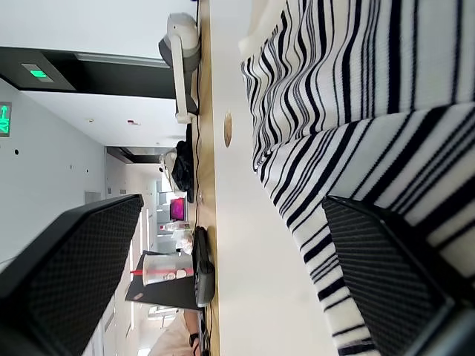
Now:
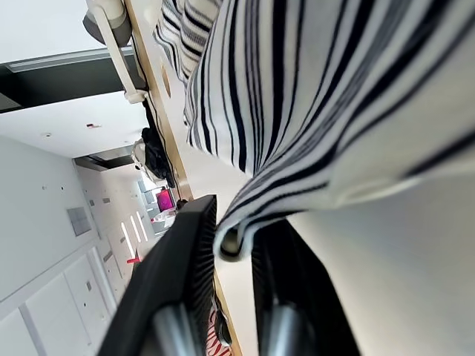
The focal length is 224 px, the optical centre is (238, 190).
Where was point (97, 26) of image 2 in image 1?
[171, 52]
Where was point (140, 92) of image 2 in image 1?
[190, 115]
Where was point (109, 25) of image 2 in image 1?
[181, 54]
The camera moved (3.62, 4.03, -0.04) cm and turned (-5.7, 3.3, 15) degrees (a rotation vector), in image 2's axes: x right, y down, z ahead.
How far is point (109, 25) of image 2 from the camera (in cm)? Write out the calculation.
Same point in image 1: (181, 54)
Lens distortion: small
With the camera's turn undone = (181, 54) rotated by (5.7, -3.3, -15) degrees = (123, 42)
Parallax in y = 42 - 25 = 17 px
Pixels from centre = 42 - 190 = -148 px
Depth = (focal length * move down - pixels from centre * move ahead) / parallax = (224 * 4.03 - (-148) * (-0.04)) / 17 = (902.72 - 5.92) / 17 = 896.8 / 17 = 52.8 cm
